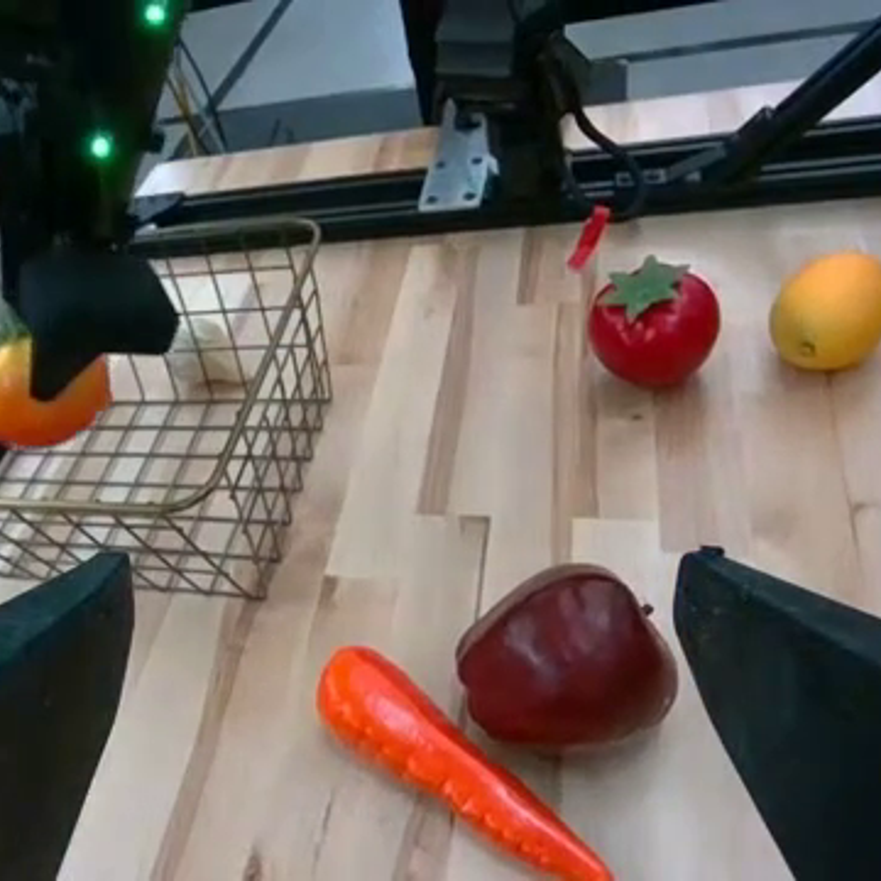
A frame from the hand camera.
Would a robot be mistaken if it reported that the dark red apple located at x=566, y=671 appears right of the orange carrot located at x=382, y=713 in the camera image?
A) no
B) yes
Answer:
A
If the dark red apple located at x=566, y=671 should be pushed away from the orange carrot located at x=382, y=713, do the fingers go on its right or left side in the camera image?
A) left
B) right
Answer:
A
